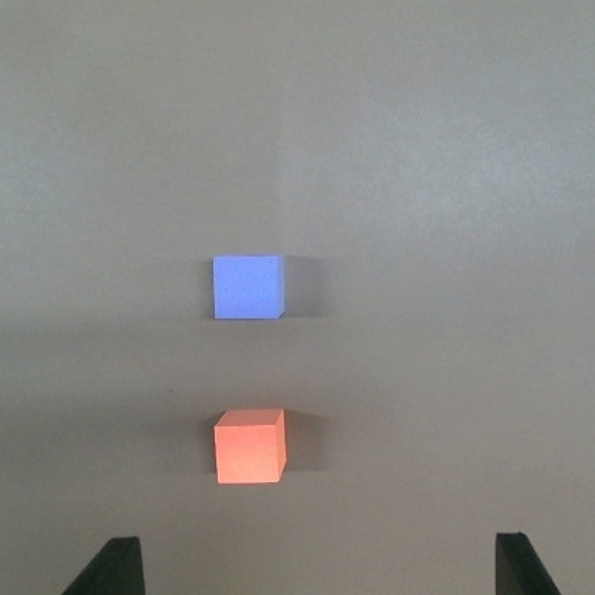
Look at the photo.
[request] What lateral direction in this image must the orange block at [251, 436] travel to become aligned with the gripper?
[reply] Right.
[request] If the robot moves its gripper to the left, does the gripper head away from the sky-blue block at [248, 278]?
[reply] Nope.
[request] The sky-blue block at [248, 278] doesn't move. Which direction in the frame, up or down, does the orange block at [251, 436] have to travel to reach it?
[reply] Up.
